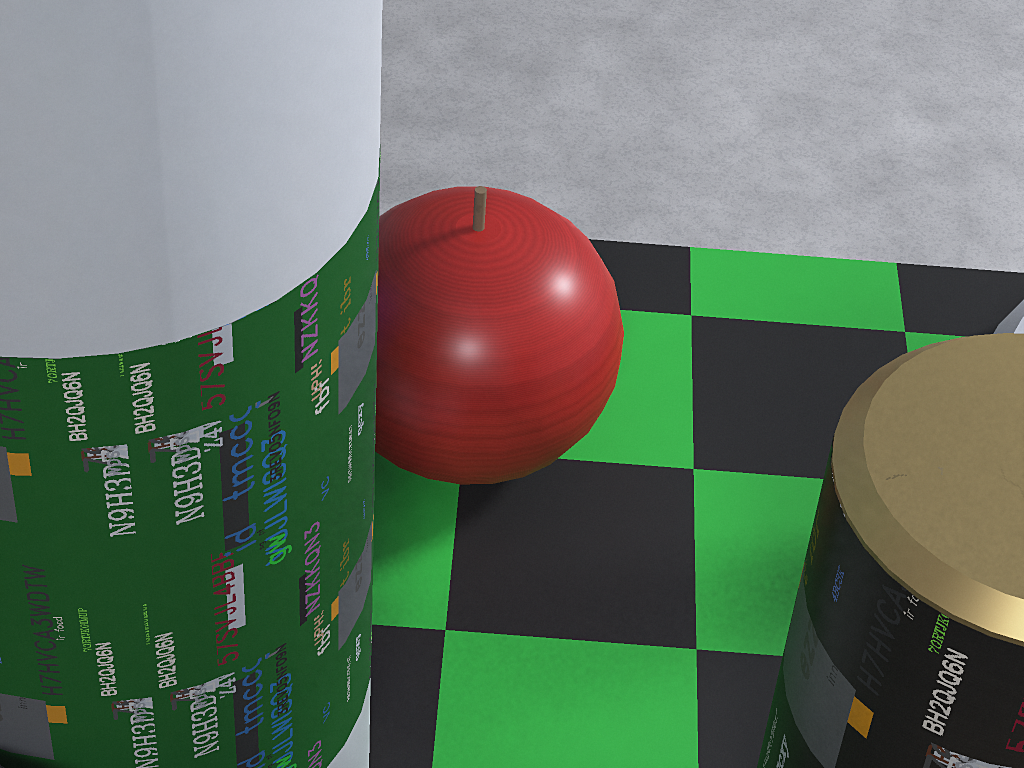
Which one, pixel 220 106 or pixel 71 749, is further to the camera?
pixel 71 749

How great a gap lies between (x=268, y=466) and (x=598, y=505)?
0.585 feet

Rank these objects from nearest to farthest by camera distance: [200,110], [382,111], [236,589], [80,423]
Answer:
[200,110]
[80,423]
[236,589]
[382,111]

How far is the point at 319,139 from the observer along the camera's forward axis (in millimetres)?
272

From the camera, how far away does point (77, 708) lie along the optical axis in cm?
32.2

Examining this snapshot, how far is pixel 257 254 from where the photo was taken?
27.4 centimetres

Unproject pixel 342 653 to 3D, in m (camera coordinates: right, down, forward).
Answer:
(-0.028, 0.045, 0.352)

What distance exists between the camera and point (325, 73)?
0.27 metres

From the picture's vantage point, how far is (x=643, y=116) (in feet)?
5.83

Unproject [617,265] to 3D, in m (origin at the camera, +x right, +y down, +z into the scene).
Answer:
(0.027, -0.030, 0.531)

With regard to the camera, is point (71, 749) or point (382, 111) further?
point (382, 111)

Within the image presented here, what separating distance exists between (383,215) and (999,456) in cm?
18.1

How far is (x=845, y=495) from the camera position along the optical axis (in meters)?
0.31

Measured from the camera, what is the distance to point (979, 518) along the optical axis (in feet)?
1.00

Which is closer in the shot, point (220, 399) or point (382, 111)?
point (220, 399)

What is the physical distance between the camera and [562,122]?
176.3cm

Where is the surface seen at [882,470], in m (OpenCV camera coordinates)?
(0.055, 0.013, 0.312)

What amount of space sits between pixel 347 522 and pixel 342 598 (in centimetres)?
1.7

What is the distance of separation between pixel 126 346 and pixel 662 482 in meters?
0.22

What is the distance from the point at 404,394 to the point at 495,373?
2.0 centimetres

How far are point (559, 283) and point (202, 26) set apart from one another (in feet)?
0.66

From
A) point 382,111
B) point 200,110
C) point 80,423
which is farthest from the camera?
point 382,111

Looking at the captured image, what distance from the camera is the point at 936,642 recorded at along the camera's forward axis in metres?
0.30
